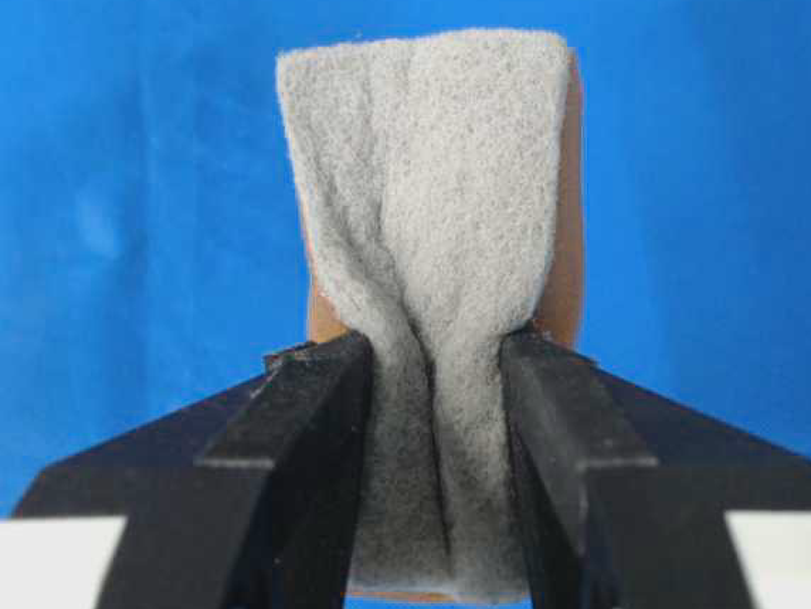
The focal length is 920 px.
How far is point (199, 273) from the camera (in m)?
0.331
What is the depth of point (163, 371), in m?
0.318
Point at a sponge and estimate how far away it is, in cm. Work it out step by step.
Location: (427, 185)
Opposite edges: (423, 38), (485, 603)
Size in pixels = √((485 − 423)² + (603 − 38)²) = 568 px
Actual size ≈ 9.8 cm
Distance = focal length × actual size / size in pixels = 920 × 9.8 / 568 = 15.9 cm
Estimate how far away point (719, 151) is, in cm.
34.1
